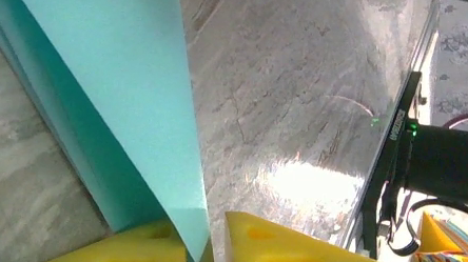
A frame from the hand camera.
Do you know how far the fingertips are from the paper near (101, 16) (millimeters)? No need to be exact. 54 millimetres
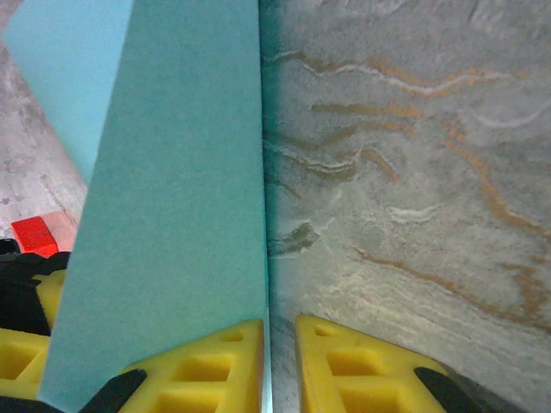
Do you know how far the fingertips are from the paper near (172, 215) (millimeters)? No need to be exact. 47 millimetres
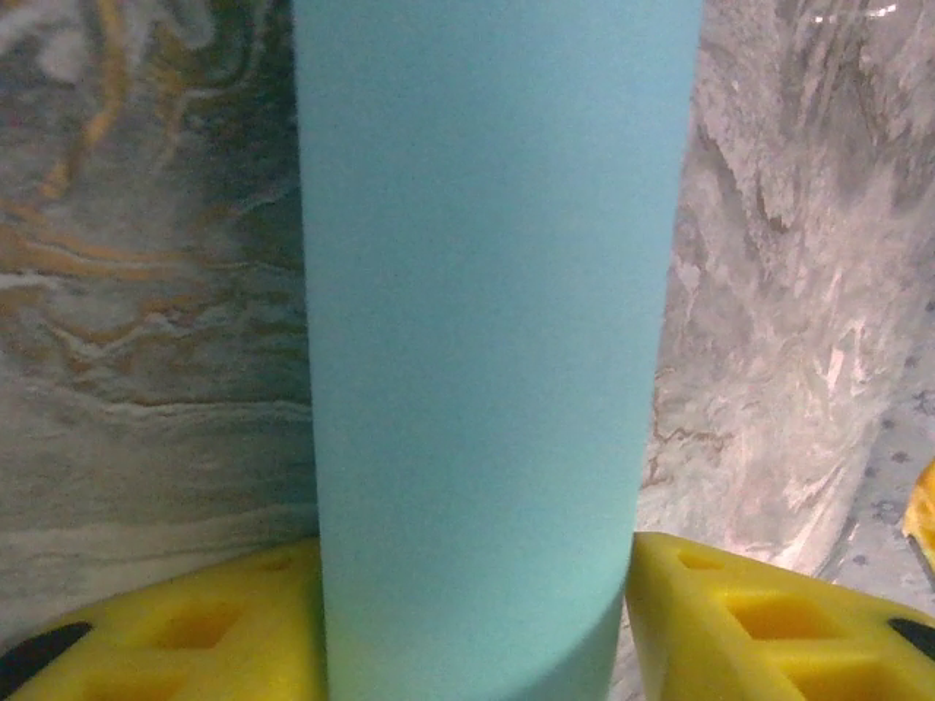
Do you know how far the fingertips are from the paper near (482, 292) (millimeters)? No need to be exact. 55 millimetres
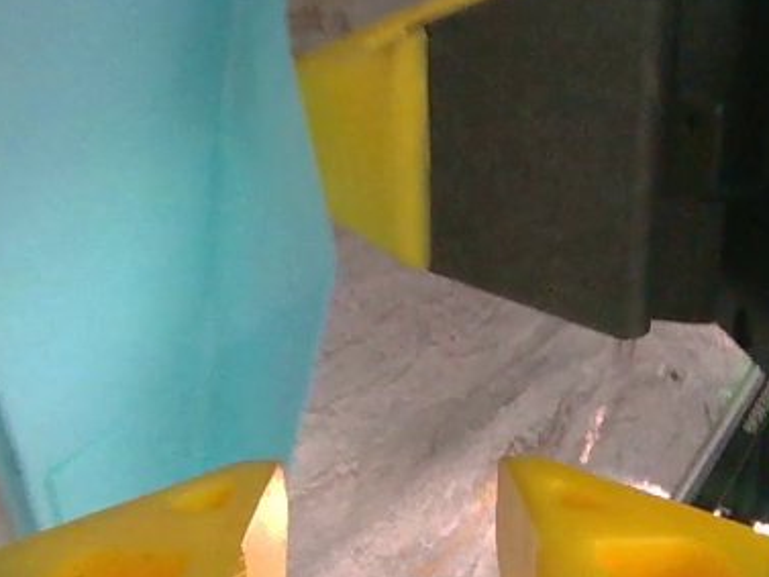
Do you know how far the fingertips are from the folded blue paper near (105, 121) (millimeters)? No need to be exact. 83 millimetres
